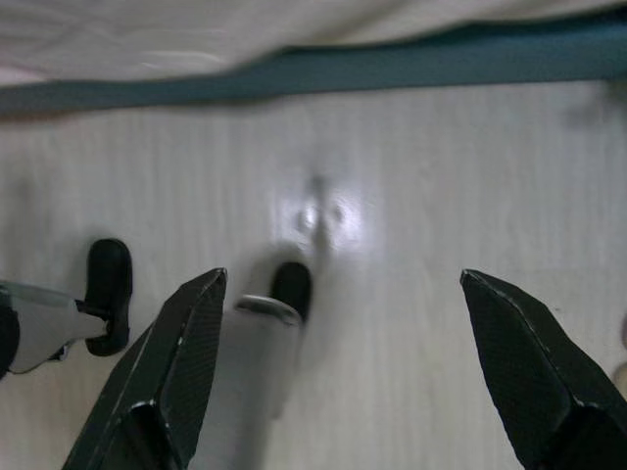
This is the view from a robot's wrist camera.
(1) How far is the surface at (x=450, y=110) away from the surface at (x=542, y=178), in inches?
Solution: roughly 7.3in
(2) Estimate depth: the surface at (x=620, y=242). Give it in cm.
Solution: Roughly 63.6cm.
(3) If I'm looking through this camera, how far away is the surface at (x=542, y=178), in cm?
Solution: 63.4cm from the camera.
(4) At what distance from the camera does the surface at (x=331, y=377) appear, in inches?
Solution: Looks like 25.3in.
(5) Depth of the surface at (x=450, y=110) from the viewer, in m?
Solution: The camera is 0.630m from the surface at (x=450, y=110).
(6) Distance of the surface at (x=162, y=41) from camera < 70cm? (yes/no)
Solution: Yes
